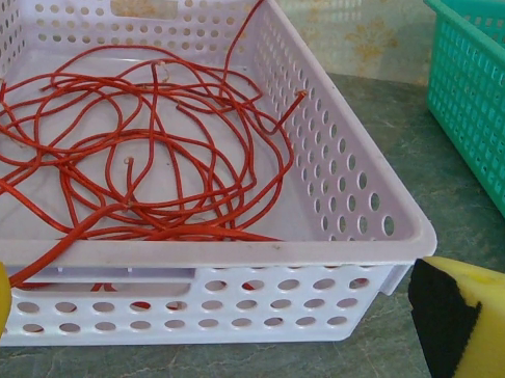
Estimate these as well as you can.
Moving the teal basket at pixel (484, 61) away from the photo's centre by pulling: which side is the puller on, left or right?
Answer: Right.
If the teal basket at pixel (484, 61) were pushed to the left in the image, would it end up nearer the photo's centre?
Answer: Yes.
